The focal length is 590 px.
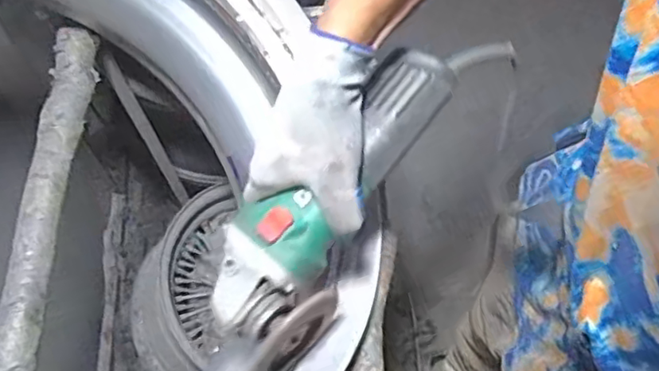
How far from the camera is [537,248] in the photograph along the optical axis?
550 mm

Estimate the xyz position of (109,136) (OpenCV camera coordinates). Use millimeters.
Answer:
(-526, -117, 1421)

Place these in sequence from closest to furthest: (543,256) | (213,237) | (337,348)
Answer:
(337,348) → (543,256) → (213,237)

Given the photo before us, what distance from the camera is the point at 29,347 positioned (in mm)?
542

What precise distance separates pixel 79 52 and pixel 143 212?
2.576ft

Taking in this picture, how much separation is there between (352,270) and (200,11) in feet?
1.047

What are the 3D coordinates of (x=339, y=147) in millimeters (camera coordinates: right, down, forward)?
(7, -26, 406)

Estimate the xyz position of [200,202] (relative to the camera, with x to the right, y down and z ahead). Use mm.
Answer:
(-223, 30, 1026)

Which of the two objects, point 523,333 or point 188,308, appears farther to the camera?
point 188,308

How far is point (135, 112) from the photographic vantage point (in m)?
0.903

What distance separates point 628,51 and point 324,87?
0.195m

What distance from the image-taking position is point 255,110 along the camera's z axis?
652 mm

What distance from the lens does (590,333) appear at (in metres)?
0.335

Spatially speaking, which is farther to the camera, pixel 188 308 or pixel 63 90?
pixel 188 308

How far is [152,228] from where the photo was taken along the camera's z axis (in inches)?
56.59

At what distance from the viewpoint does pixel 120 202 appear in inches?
55.75

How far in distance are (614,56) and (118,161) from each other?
4.360 feet

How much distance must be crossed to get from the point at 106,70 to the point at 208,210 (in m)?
0.321

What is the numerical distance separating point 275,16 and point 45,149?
0.922 ft

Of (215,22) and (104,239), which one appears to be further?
(104,239)

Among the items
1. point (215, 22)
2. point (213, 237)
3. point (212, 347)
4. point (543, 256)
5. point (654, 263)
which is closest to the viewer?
point (654, 263)

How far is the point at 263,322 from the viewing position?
439 millimetres

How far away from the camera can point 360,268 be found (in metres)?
0.543
